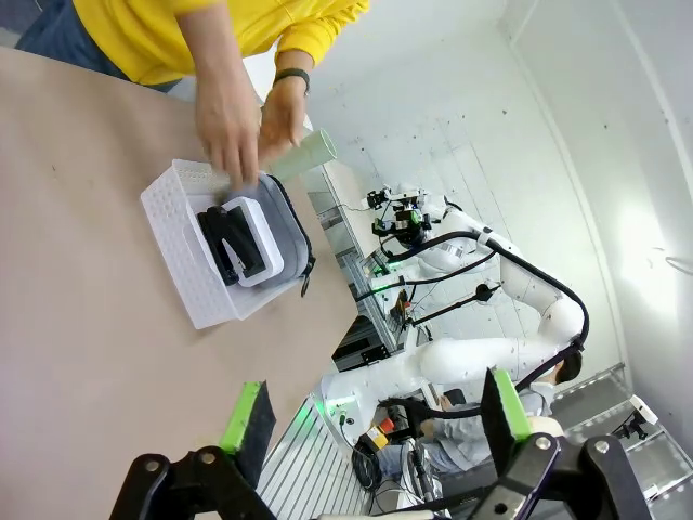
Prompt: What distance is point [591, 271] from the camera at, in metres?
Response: 3.16m

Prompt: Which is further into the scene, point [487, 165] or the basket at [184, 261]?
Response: point [487, 165]

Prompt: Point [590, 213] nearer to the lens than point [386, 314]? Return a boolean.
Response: false

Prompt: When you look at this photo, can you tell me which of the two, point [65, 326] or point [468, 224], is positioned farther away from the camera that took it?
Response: point [468, 224]

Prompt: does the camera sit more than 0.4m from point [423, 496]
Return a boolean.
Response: true

